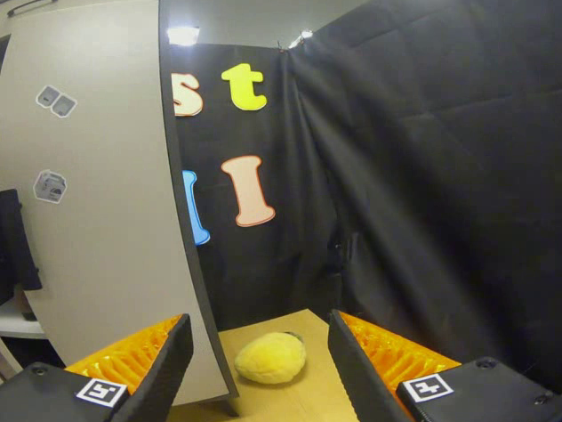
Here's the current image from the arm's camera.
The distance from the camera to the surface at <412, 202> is 32.3 inches.
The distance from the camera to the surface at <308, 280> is 46.9 inches.
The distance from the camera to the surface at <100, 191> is 11.4 inches.
